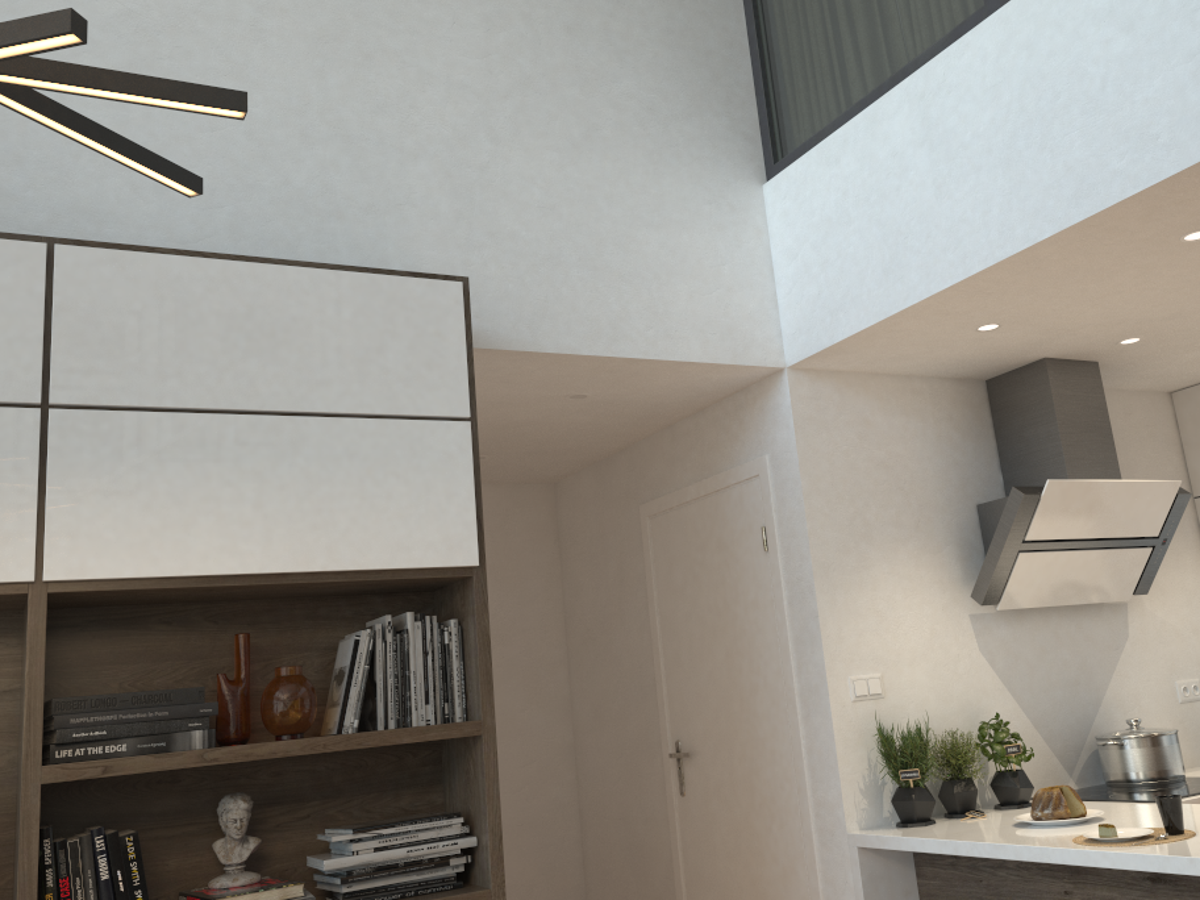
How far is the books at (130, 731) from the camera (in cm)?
267.2
